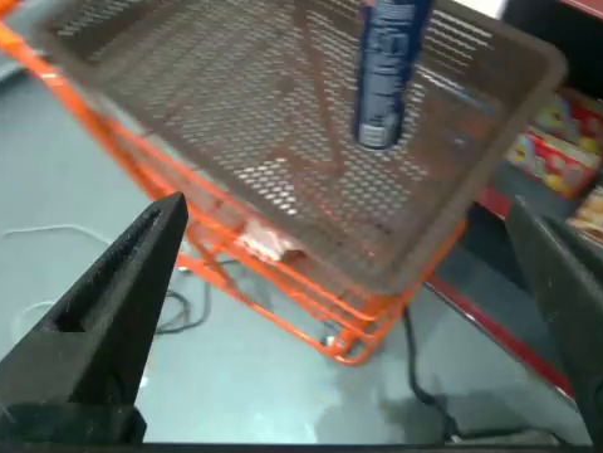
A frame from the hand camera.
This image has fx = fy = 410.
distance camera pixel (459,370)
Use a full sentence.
Pixel (459,370) has a depth from the camera of 1070 mm.
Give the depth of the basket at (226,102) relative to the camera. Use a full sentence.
From the viewpoint of this photo, the basket at (226,102) is 589 mm away.
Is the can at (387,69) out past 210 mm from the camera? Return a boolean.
True
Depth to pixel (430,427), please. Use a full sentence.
The depth at pixel (430,427) is 1024 mm.
